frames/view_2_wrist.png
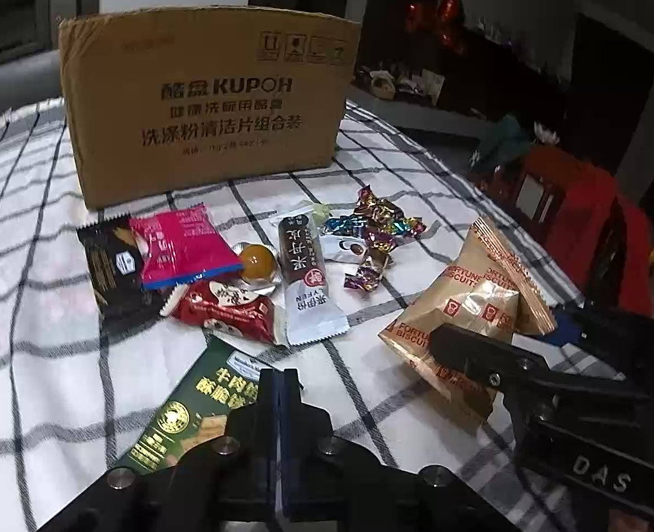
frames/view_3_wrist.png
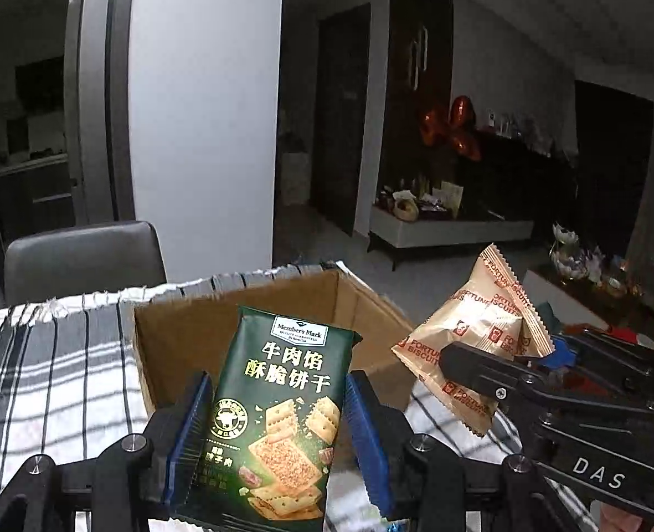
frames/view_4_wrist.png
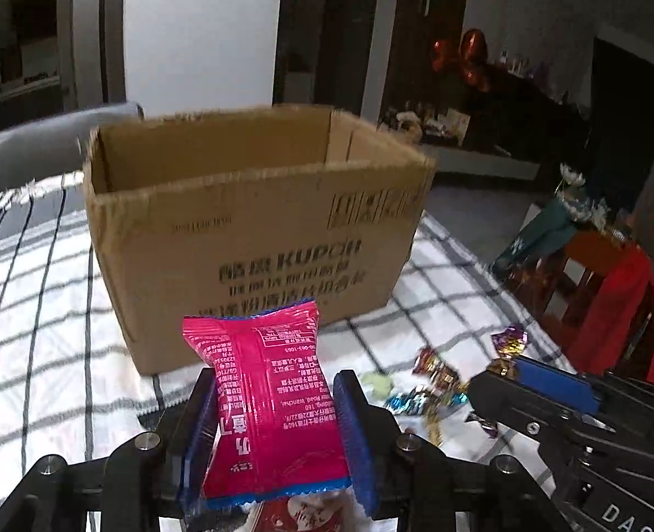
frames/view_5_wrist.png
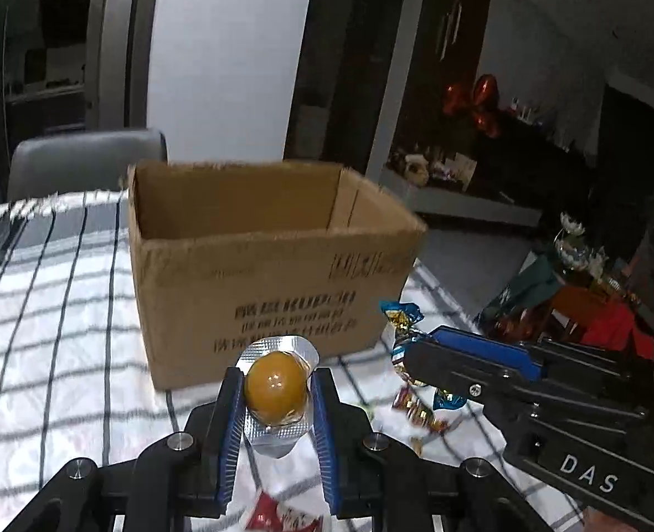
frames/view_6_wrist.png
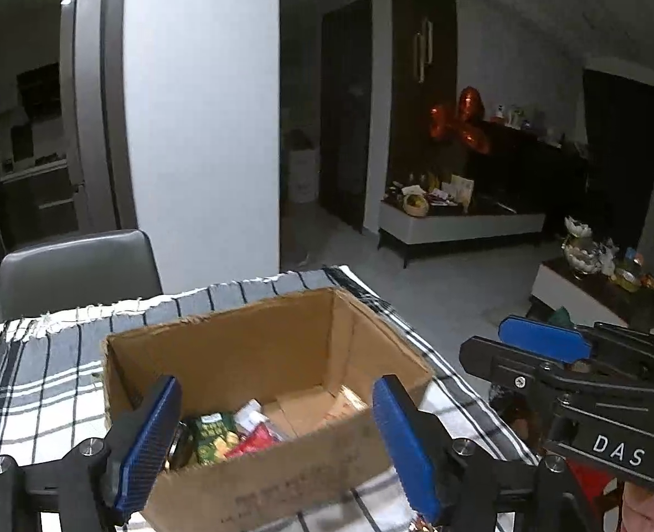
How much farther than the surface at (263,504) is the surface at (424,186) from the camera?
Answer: 235.3cm.
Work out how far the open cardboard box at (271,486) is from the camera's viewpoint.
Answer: 20.2cm.
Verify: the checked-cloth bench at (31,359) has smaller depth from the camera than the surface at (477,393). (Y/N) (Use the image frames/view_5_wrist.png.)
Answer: N.
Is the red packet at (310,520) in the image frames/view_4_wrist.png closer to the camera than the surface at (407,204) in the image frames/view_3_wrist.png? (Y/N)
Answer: Y.
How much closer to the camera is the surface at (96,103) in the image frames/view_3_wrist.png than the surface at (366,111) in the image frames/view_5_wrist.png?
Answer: 178.8cm.
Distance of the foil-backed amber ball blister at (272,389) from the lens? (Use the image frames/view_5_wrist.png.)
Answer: 10.9cm.
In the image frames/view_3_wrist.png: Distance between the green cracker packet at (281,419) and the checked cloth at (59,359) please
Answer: 47.7cm.
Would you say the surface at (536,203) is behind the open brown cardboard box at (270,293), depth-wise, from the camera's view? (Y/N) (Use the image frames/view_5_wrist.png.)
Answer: Y.
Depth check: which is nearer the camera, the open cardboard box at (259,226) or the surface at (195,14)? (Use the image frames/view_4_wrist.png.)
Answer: The open cardboard box at (259,226).
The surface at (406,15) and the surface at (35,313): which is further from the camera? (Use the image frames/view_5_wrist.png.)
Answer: The surface at (406,15).
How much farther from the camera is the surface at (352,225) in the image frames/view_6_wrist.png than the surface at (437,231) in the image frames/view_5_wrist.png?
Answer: 44.4cm.
